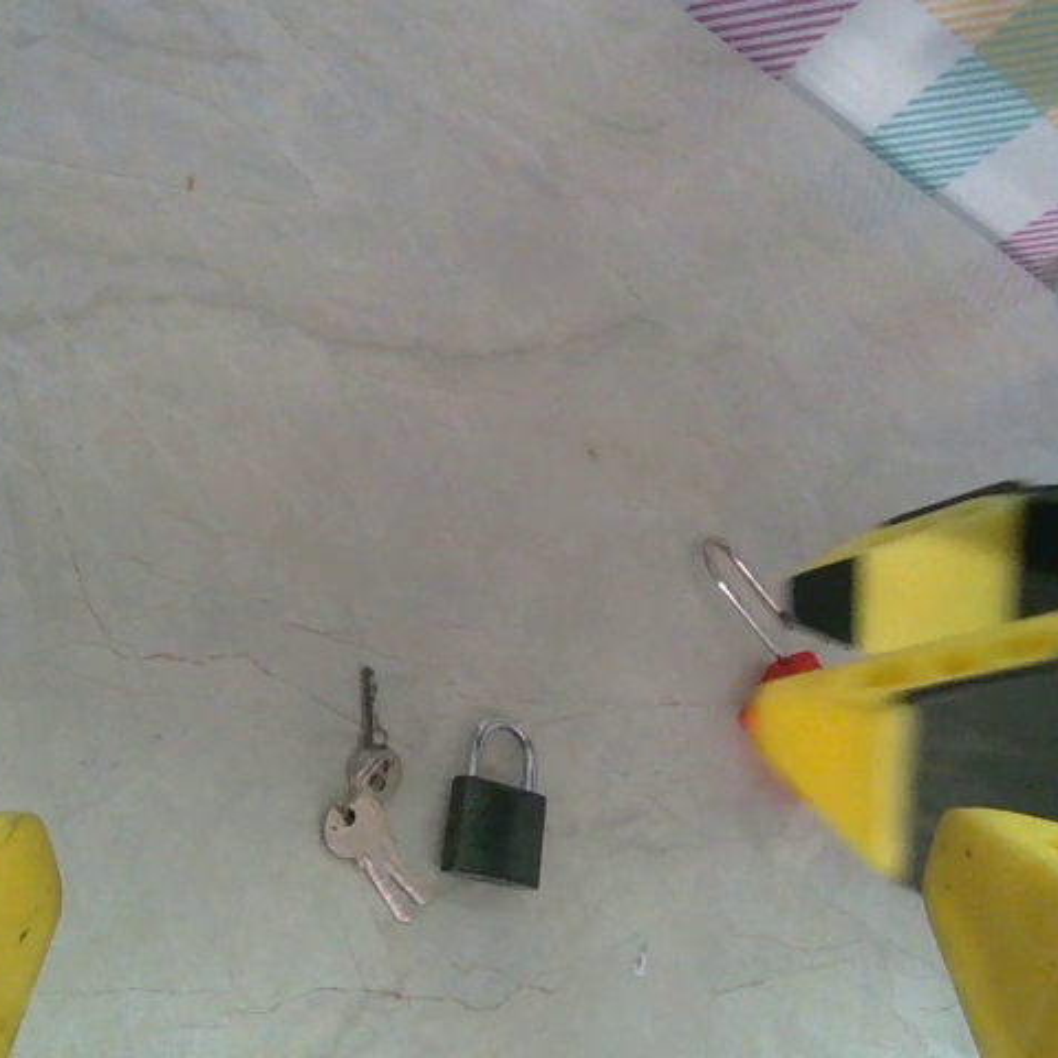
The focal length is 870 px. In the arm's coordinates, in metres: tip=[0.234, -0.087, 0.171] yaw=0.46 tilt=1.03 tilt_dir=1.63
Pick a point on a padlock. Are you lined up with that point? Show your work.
Padlock: at (492, 838)
Spot straight below the gripper: (137, 913)
Offset right in the image ≈ 0.096 m
Offset up in the image ≈ 0.023 m
Image right, in the arm's axes = (cos(yaw), sin(yaw)) = (cos(0.46), sin(0.46)) = (0.896, 0.444)
Image up, in the arm's axes = (-sin(yaw), cos(yaw)) = (-0.444, 0.896)
Move = offset right * image right + offset up * image up = 0.096 * (0.896, 0.444) + 0.023 * (-0.444, 0.896) = (0.076, 0.063) m
New position = tip + move = (0.234, -0.087) + (0.076, 0.063) = (0.310, -0.024) m
Distance to move = sqrt(0.076^2 + 0.063^2) = 0.099 m
Lined up (within 0.02 m)? 0.099 >= 0.02, so no
